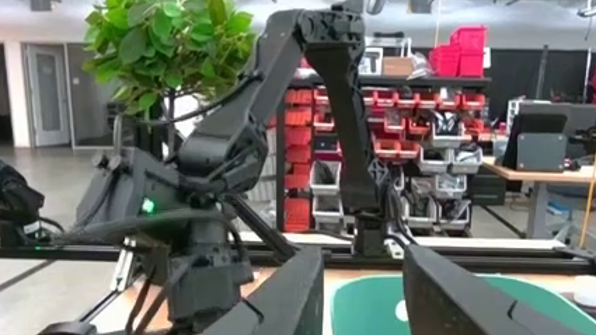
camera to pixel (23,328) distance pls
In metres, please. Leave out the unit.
2.22
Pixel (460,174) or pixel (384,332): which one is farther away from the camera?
pixel (460,174)
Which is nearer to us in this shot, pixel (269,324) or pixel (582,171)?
pixel (269,324)
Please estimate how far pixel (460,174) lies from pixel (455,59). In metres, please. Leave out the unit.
0.58
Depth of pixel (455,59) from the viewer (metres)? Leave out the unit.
2.25
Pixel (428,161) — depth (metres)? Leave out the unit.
2.27
